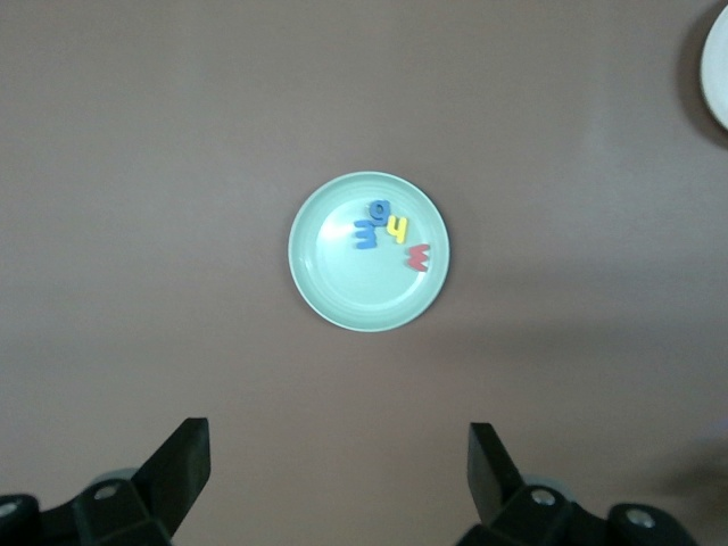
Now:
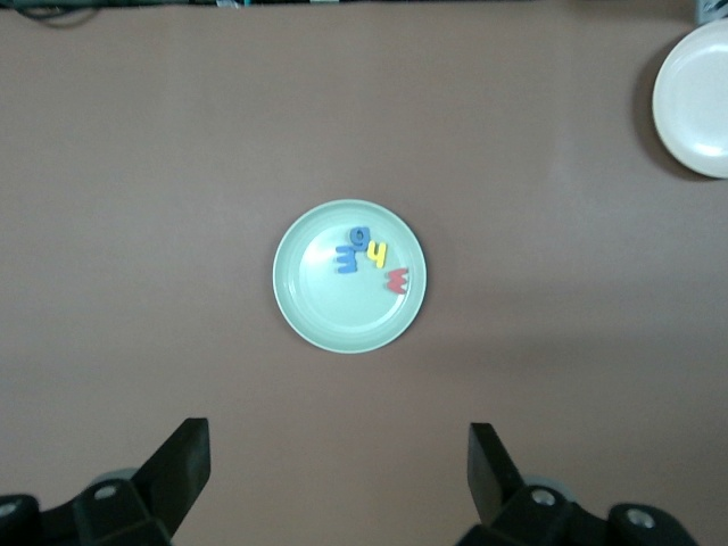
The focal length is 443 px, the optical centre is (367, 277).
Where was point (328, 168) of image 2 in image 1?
[346, 138]
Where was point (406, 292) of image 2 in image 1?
[427, 270]
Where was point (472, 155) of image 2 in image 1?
[500, 124]
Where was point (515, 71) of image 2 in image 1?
[549, 32]
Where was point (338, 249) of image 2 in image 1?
[357, 224]
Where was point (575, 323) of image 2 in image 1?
[605, 304]
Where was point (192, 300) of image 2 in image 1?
[207, 276]
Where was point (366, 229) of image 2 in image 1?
[387, 202]
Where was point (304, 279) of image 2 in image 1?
[321, 254]
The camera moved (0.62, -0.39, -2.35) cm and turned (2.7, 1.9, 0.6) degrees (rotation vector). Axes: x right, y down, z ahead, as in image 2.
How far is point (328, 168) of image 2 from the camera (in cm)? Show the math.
In image 1: (346, 138)
Lens distortion: small
Corrected for the turn = (346, 138) rotated by (-2.7, -1.9, -0.6) degrees = (330, 161)
Disparity in y = 161 - 168 = -7 px, too small to triangulate
Depth by eye: about 59.5 cm
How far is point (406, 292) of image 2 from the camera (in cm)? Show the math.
In image 1: (427, 270)
Lens distortion: small
Corrected for the turn = (427, 270) rotated by (-2.7, -1.9, -0.6) degrees = (412, 290)
Disparity in x = 412 - 406 = 6 px, too small to triangulate
Depth by eye: about 58.8 cm
